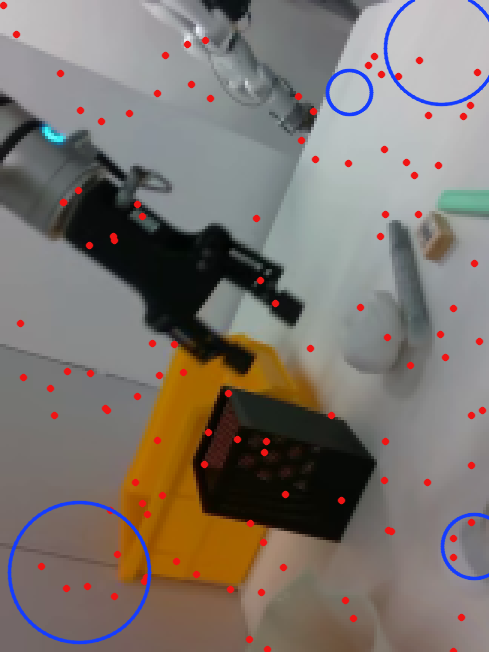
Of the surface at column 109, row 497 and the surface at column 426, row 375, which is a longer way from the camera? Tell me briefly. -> The surface at column 109, row 497 sits farther back.
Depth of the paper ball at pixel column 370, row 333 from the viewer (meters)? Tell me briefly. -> I'd estimate 0.45 metres.
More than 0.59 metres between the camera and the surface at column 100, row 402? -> Yep
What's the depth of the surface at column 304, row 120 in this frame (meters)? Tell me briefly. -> 1.99 metres or so.
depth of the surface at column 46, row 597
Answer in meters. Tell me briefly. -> It's about 0.53 metres away.
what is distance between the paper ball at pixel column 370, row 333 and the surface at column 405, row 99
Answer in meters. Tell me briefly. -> Roughly 0.28 metres.
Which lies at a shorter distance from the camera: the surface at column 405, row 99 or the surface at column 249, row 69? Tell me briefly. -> The surface at column 405, row 99 is closer to the camera.
